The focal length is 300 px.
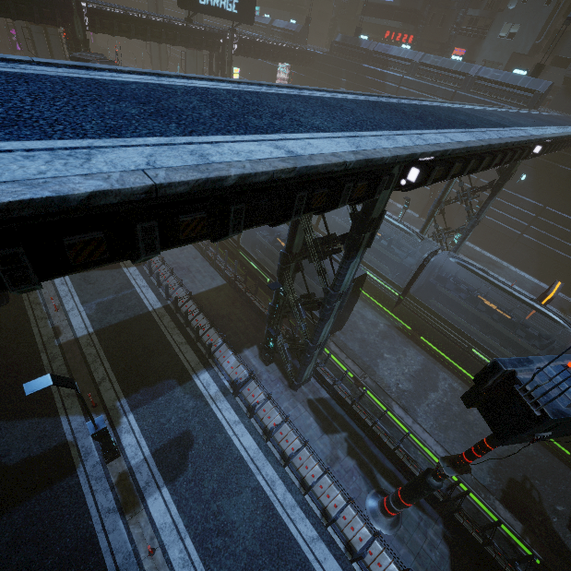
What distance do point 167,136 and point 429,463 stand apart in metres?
17.1

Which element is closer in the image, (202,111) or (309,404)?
(202,111)

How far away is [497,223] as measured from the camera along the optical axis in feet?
94.6

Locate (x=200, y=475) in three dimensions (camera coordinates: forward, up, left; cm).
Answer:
(1131, -722, 322)

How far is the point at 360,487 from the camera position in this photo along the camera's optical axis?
1205cm

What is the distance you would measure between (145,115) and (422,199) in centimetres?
3543

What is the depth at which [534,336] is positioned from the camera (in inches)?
635

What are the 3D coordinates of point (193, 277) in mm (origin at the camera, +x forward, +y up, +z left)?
(19327, 544, 6044)

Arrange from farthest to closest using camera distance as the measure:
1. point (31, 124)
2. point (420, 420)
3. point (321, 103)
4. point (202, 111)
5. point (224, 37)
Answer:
point (224, 37) > point (420, 420) > point (321, 103) > point (202, 111) > point (31, 124)

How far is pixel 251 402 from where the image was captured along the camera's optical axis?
13.4 metres

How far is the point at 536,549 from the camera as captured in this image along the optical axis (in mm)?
11959

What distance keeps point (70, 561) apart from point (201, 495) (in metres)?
3.97

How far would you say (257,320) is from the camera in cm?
1760

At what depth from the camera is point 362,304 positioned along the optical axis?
873 inches

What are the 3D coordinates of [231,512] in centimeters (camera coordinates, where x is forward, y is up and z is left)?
(1066, -811, 191)

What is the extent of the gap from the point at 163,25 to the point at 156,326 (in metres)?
27.3

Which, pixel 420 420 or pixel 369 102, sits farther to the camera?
pixel 420 420

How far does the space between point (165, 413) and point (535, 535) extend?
16.1 m

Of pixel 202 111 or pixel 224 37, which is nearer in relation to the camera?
pixel 202 111

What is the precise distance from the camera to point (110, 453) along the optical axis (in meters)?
10.7

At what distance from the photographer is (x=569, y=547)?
12893 millimetres

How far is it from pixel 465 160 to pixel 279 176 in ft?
31.1

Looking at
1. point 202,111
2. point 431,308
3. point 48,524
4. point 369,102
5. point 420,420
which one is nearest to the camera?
point 202,111
